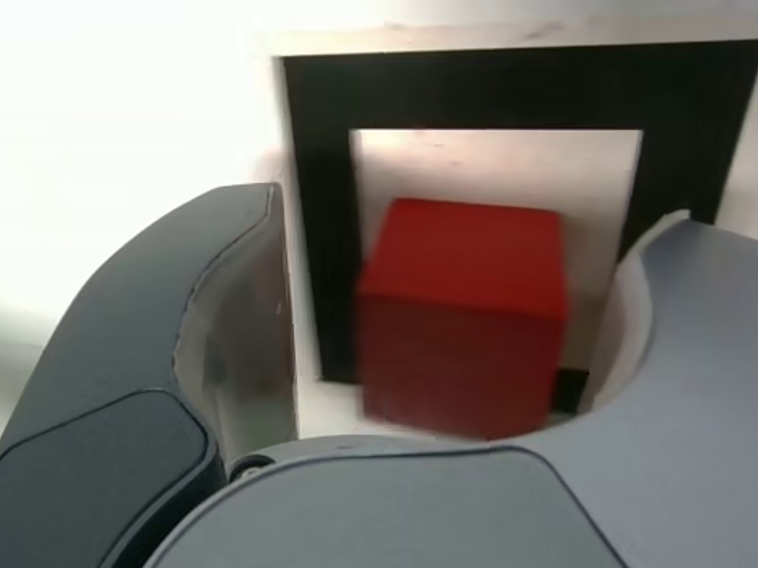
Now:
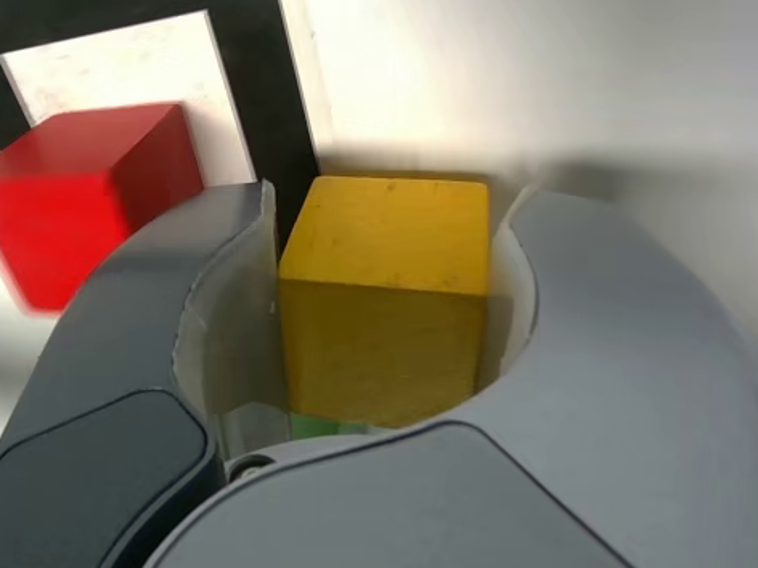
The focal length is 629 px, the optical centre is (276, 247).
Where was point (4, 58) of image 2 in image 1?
[358, 133]
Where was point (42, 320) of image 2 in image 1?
hidden
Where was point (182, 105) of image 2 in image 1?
[560, 215]
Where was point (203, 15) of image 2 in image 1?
[636, 134]
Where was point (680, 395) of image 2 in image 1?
out of view
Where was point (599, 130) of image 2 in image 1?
out of view
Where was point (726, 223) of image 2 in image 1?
out of view
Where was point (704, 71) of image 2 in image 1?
out of view
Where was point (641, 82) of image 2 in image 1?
out of view
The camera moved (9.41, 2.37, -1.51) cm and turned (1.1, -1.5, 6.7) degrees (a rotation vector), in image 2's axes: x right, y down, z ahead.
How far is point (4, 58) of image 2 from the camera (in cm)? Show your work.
Same point in image 1: (358, 133)
Lens distortion: small
Without the rotation = (358, 133) rotated by (-1.1, 1.5, -6.7) degrees = (361, 135)
Parallax in x = 361 - 4 = 357 px
Pixels from centre = 361 - 276 = 85 px
Depth = (focal length × move right - pixels from centre × move ahead) / parallax = (629 × 9.41 - 85 × (-1.51)) / 357 = (5918.89 - (-128.35)) / 357 = 6047.24 / 357 = 16.9 cm
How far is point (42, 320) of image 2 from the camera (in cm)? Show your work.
Same point in image 1: hidden, so can't triangulate
Depth ≈ 22.8 cm
